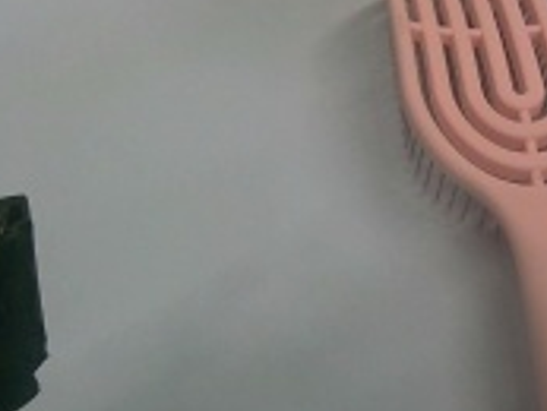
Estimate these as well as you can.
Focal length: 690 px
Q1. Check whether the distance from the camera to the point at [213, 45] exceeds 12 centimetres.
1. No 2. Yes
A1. 2. Yes

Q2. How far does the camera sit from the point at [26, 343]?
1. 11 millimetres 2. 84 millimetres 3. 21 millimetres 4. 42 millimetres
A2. 2. 84 millimetres

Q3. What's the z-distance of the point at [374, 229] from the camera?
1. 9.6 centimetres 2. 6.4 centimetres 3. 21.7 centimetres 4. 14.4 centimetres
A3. 3. 21.7 centimetres

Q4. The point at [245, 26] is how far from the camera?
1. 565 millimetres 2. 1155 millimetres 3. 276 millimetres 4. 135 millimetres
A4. 3. 276 millimetres

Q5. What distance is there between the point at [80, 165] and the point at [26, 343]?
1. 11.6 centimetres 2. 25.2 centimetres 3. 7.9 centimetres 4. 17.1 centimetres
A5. 4. 17.1 centimetres

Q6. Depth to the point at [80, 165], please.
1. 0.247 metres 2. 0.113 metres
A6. 1. 0.247 metres

